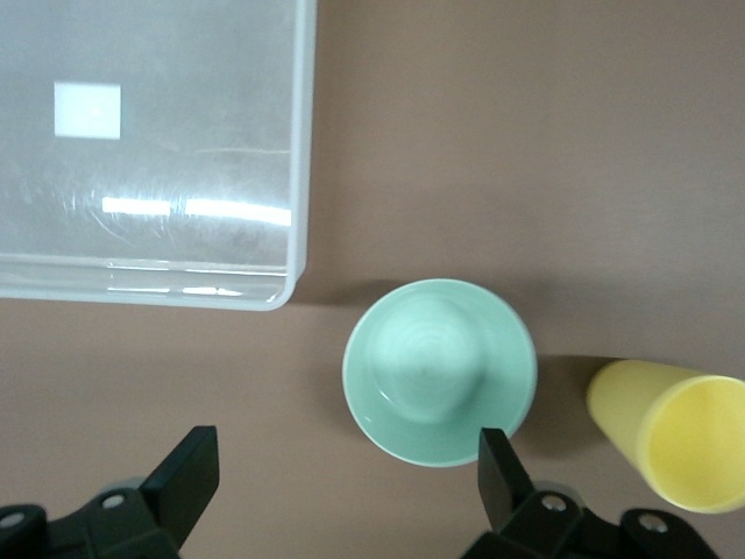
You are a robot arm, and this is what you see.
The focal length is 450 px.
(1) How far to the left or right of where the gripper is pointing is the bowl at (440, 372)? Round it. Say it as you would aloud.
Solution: right six centimetres
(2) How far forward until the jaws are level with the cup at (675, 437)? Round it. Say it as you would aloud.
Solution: fourteen centimetres
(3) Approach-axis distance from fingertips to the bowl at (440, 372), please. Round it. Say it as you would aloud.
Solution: sixteen centimetres
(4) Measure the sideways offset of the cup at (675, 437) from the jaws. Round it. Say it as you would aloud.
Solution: right twenty-one centimetres
